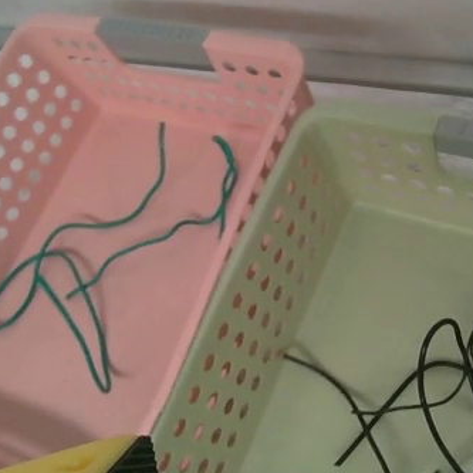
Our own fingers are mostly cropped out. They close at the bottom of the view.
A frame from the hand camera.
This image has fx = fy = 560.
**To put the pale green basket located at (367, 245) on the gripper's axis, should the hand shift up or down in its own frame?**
down

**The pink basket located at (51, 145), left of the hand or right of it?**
left

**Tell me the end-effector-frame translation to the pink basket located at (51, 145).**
185 millimeters to the left, 32 millimeters down, 312 millimeters forward

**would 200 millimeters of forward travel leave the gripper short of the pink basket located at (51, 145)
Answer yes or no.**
yes

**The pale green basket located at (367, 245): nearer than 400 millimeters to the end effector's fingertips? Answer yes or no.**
yes

